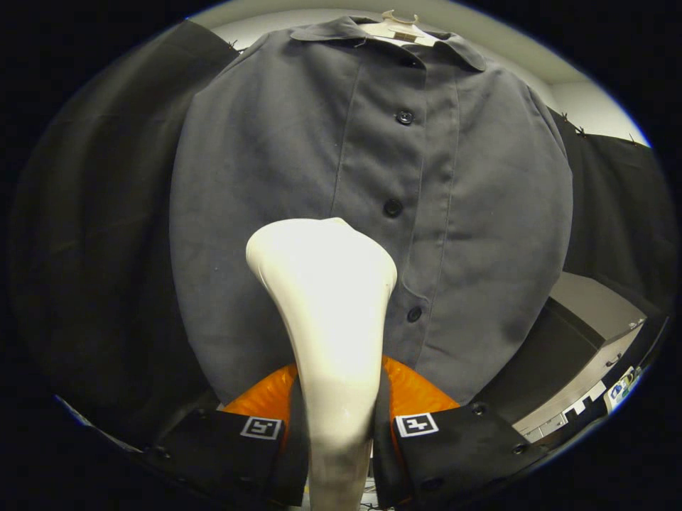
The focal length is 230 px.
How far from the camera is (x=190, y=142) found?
16.0 centimetres

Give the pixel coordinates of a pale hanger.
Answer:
(398, 28)

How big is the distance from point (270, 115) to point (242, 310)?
0.692 feet

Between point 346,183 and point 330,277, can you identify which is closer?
point 330,277

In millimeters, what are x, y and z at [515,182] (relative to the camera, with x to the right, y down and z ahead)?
(189, -94, 189)

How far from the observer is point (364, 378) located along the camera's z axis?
0.315 ft

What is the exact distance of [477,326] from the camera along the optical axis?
0.210 metres

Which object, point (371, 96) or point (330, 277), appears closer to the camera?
point (330, 277)

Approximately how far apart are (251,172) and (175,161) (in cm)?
8.7

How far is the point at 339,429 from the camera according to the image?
0.076 m

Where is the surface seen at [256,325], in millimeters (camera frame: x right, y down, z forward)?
(-80, 75, 199)

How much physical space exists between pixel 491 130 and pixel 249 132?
0.251 m

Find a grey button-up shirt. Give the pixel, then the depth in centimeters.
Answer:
(278, 184), 18.7 centimeters

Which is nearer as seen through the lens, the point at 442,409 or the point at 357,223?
the point at 442,409

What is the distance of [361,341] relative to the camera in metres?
0.107

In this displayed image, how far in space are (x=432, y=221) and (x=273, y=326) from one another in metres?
0.182

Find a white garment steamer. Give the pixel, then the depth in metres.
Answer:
(325, 298), 0.112 metres

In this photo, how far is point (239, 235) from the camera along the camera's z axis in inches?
7.46

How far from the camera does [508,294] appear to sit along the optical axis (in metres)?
0.202

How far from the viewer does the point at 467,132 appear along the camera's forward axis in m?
0.181
